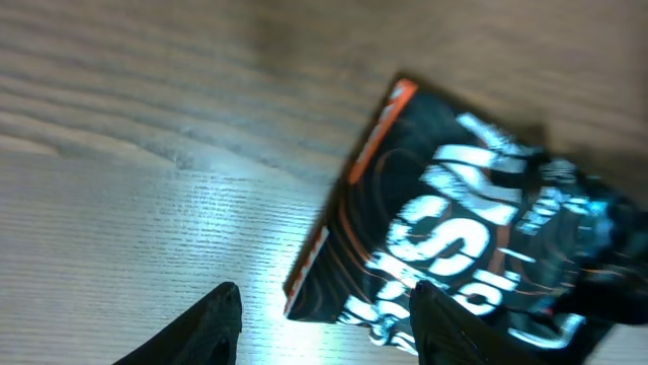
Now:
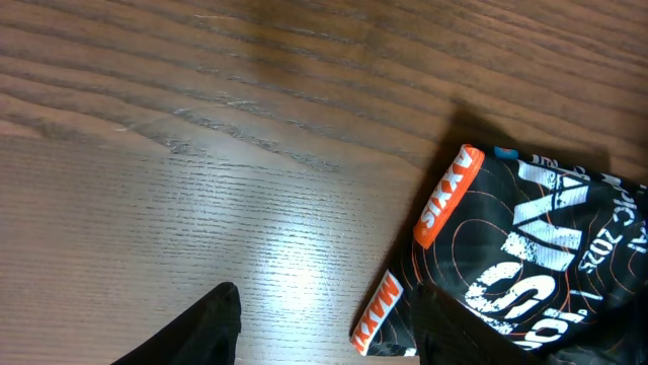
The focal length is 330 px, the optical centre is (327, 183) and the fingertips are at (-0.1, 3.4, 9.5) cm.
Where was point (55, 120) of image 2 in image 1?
[71, 139]
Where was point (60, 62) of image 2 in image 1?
[79, 87]
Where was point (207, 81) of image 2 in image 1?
[211, 103]
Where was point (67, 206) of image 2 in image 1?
[80, 219]
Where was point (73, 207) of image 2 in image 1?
[85, 220]
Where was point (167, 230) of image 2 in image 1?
[172, 241]
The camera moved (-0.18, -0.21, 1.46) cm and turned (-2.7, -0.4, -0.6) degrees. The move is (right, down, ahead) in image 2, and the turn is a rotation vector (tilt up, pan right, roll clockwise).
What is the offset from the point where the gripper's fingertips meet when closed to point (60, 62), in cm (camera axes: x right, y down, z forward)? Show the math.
Same point in image 1: (79, 87)
Lens distortion: small
Corrected for the turn = (79, 87) rotated by (2.7, 0.4, 0.6) degrees = (80, 68)
Parallax in x = 80 - 60 = 20 px
Pixels from centre = 80 - 327 = -247 px
Depth = (focal length · move right - pixels from centre · move ahead) / parallax = (330 · (-0.18) - (-247) · 1.46) / 20 = (-59.4 - (-360.62)) / 20 = 301.22 / 20 = 15.1 cm
Right of the camera ≈ -12.4 cm
Down from the camera ≈ -5.6 cm
Offset = (right, down, depth) - fingertips = (-12.4, -5.6, 15.1) - (-0.1, 3.4, 9.5) = (-12.3, -9.0, 5.6) cm
Between the fingers? no
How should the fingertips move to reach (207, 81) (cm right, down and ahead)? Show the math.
Same point in image 1: (211, 103)
Lens distortion: small
Corrected for the turn = (211, 103) rotated by (2.7, 0.4, 0.6) degrees = (213, 85)
Parallax in x = 213 - 207 = 6 px, too small to triangulate
Estimated depth ≈ 16.3 cm
Right of the camera = (x - centre x) · depth / focal length = (207 - 327) · 16.3 / 330 = -5.9 cm
Down from the camera = (y - centre y) · depth / focal length = (81 - 183) · 16.3 / 330 = -5.0 cm
Offset = (right, down, depth) - fingertips = (-5.9, -5.0, 16.3) - (-0.1, 3.4, 9.5) = (-5.8, -8.4, 6.8) cm
Between the fingers? no
